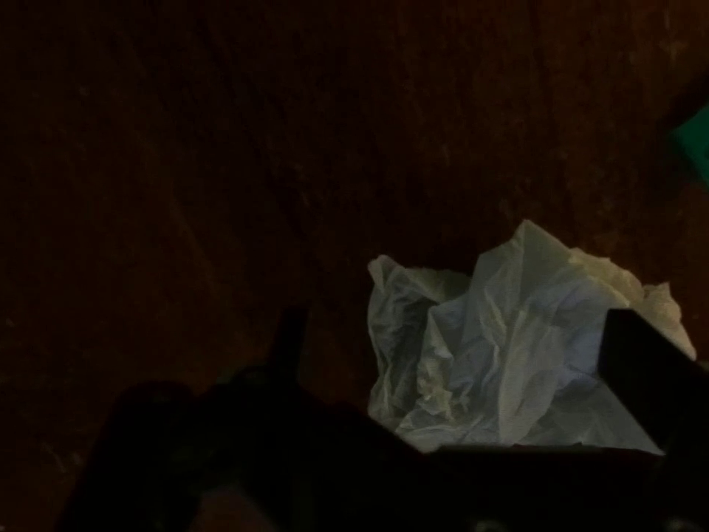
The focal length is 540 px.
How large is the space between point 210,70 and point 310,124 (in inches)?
1.65

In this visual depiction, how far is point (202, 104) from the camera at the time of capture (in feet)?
0.677

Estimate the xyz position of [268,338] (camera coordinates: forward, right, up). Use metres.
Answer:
(0.243, -0.039, -0.032)

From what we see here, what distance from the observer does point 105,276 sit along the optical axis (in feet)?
0.742

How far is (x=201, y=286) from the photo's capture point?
0.760 ft

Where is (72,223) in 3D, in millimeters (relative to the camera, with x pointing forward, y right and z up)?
(217, -114, 17)

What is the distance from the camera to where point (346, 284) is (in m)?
0.237

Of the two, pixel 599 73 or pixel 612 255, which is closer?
pixel 599 73

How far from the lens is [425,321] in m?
0.237

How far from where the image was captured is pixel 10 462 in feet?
0.831

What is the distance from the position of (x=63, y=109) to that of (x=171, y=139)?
0.040m

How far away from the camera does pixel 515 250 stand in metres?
0.223

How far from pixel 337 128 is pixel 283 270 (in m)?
0.064

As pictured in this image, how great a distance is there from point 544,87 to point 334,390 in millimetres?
160

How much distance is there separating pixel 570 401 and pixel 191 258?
0.184 meters

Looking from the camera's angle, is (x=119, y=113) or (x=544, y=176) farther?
(x=544, y=176)

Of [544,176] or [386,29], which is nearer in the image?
[386,29]

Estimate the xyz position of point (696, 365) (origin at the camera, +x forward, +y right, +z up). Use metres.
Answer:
(0.127, 0.080, -0.023)

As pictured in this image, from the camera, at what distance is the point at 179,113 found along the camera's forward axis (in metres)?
0.207

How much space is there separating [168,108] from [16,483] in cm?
19.5

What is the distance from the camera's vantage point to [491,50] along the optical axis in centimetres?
20.9
